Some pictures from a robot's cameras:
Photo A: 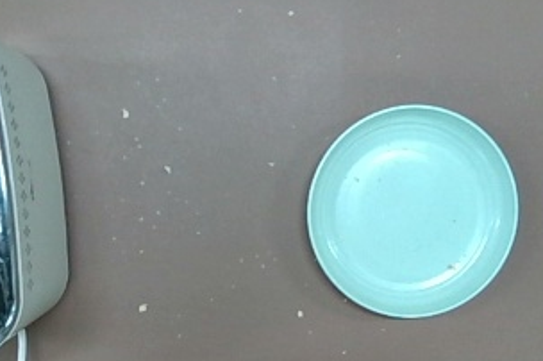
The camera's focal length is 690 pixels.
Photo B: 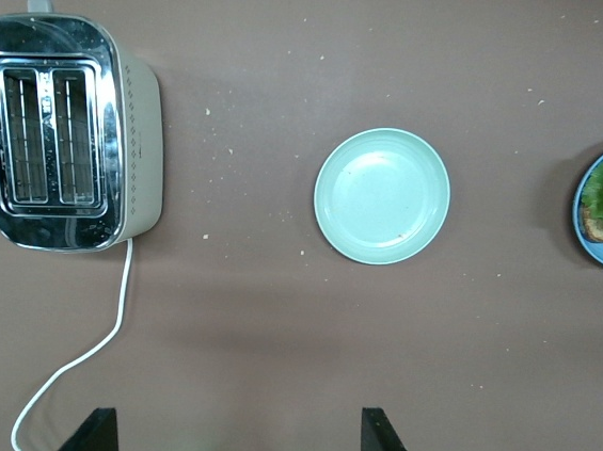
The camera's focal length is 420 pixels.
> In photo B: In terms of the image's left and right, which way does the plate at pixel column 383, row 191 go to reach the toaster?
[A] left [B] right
[A] left
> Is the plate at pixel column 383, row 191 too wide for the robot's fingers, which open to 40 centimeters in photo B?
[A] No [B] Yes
[A] No
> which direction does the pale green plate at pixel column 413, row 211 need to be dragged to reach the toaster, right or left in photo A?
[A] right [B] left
[B] left
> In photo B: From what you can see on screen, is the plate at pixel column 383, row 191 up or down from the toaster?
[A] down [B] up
[A] down
